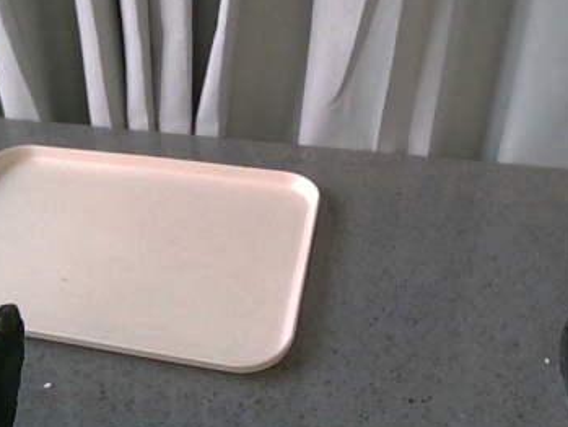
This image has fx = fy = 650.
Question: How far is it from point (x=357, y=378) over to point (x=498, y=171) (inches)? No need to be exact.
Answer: 12

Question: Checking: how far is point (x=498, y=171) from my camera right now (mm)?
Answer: 626

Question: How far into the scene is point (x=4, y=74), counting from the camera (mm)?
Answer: 654

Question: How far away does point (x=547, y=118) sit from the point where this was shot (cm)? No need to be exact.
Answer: 59

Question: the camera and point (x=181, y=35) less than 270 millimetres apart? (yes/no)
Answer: no

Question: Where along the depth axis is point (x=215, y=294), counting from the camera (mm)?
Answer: 466

